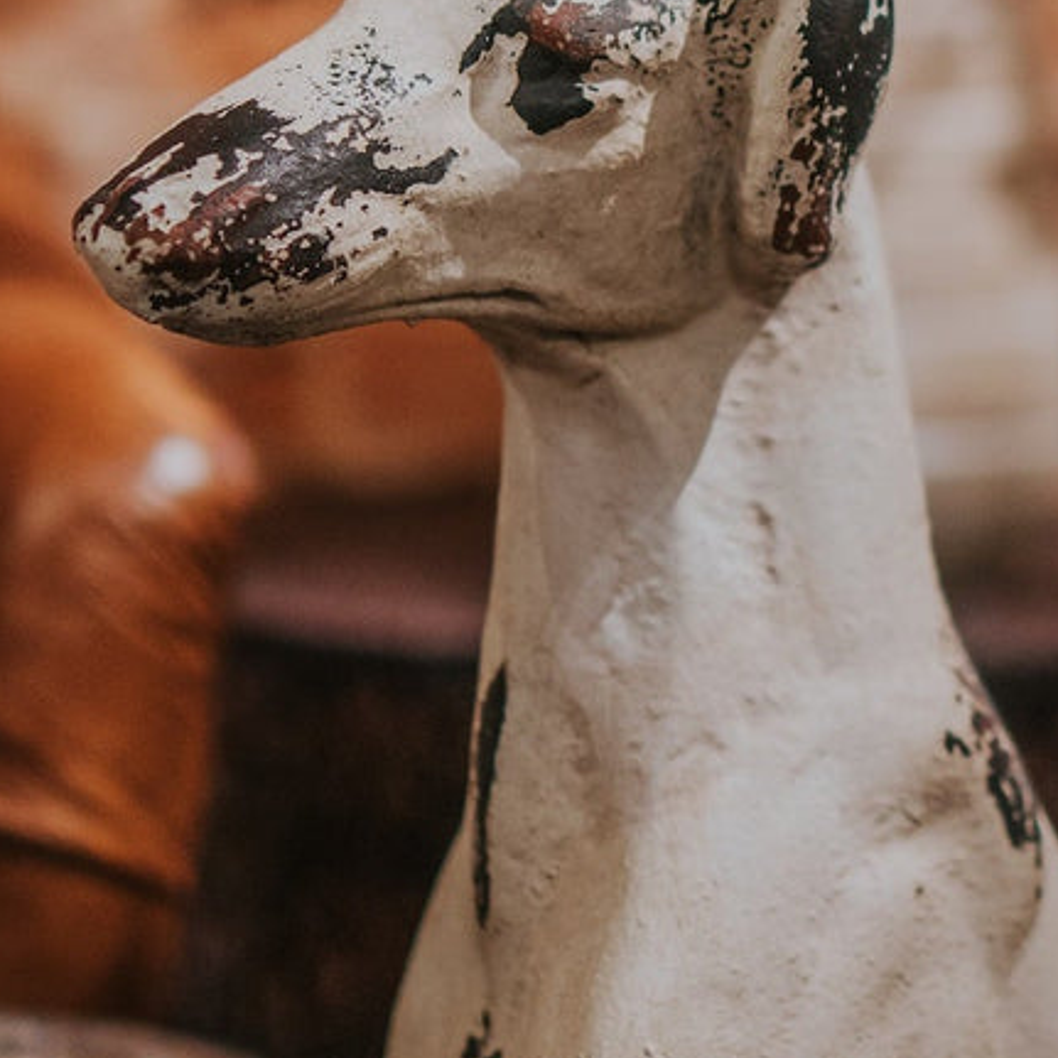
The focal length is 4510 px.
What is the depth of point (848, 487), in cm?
125.1
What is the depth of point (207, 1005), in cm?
202.4
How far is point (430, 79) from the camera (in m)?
1.218
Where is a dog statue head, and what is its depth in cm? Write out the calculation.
Position in the image: (516, 126)
Edge pixels: (84, 246), (884, 28)
Size in the image = √((884 - 84)² + (246 - 28)²) = 829 px
True size ≈ 22.3 cm
Distance = focal length × true size / size in the image = 4510 × 22.3 / 829 = 121.3 cm
